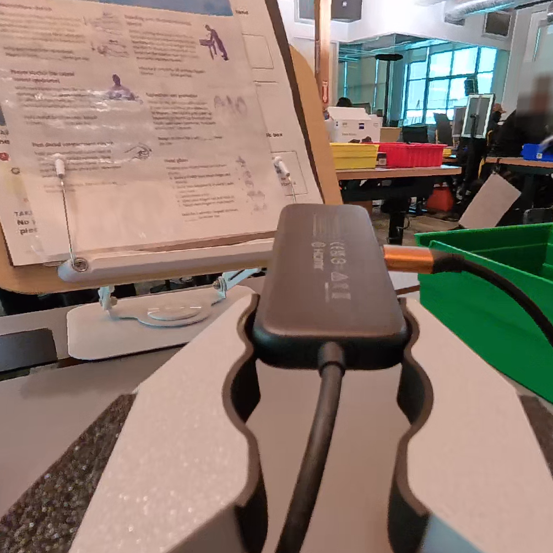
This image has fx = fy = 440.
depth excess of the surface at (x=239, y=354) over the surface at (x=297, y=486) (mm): 22
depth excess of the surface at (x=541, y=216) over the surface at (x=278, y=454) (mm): 503
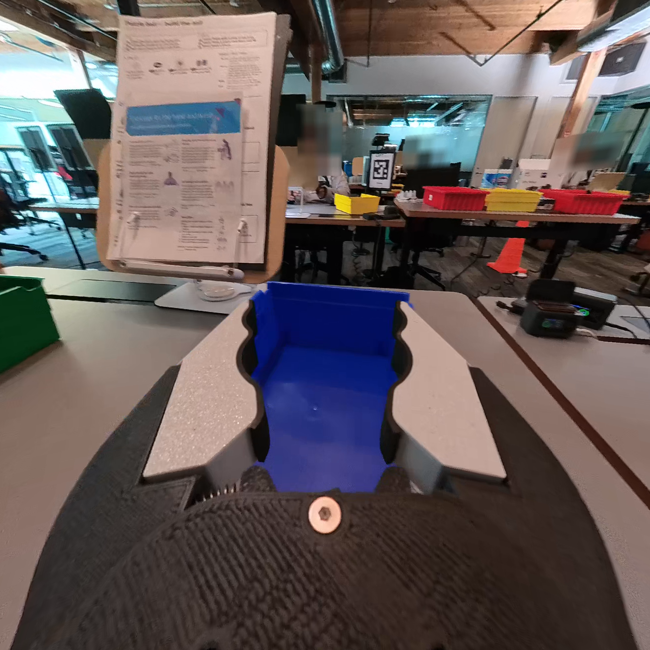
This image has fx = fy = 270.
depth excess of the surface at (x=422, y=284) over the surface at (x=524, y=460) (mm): 2596
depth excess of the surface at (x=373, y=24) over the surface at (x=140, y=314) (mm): 4307
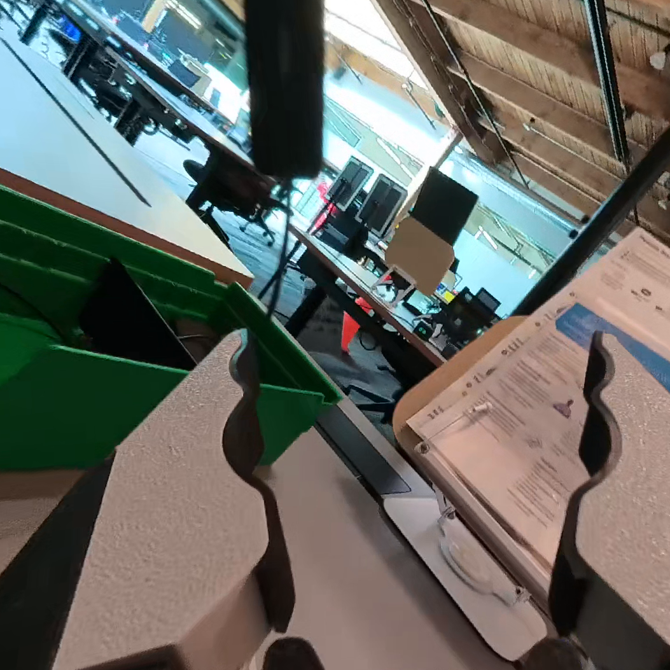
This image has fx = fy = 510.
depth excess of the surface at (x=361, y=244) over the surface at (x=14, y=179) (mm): 4233
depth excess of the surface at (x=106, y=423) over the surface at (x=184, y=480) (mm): 277
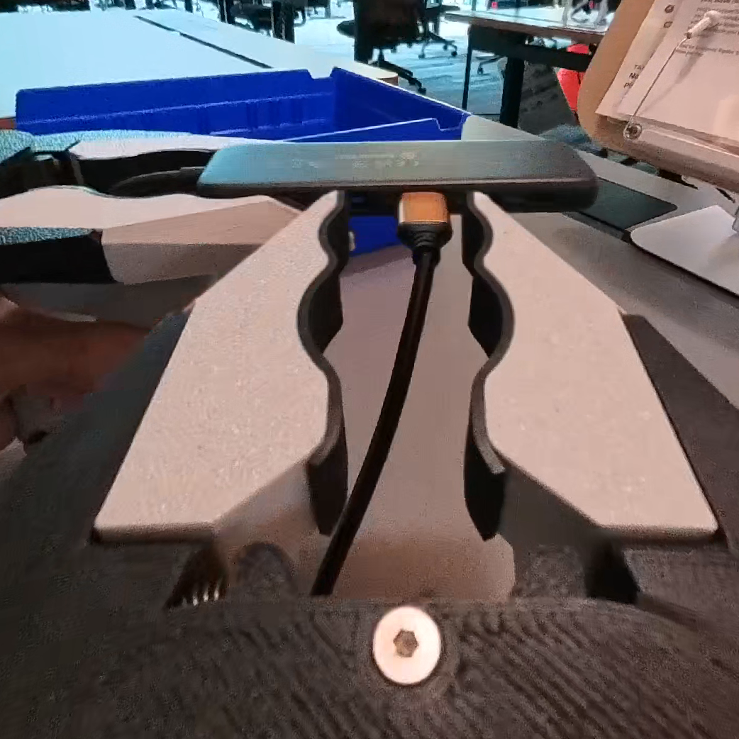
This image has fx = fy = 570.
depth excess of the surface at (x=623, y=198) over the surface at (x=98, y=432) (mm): 453
